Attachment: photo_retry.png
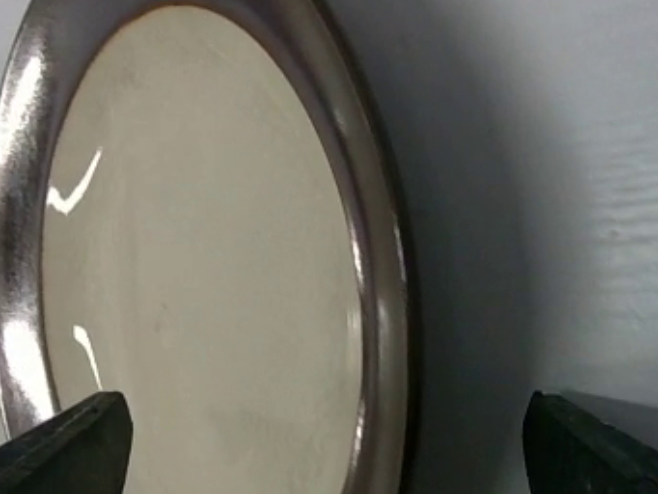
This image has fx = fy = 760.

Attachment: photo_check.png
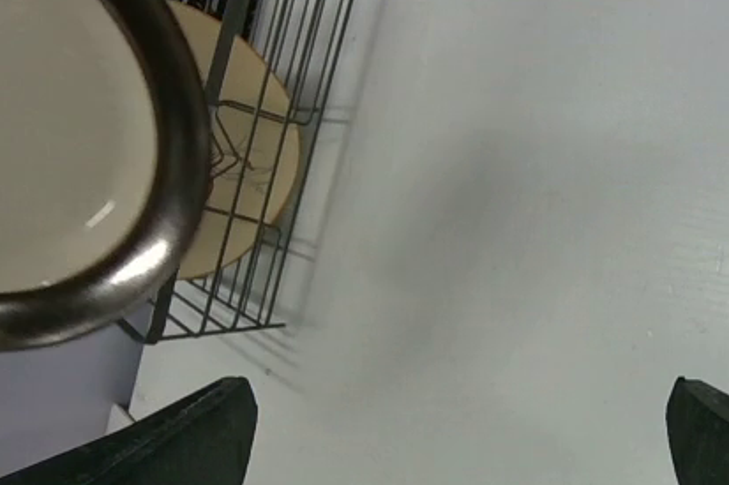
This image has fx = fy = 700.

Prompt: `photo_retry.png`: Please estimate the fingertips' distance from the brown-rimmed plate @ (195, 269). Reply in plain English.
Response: The brown-rimmed plate @ (195, 269) is located 7.9 cm from the end effector's fingertips.

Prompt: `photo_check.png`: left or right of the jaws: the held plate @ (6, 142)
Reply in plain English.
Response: The lateral correction needed for the held plate @ (6, 142) is to the left.

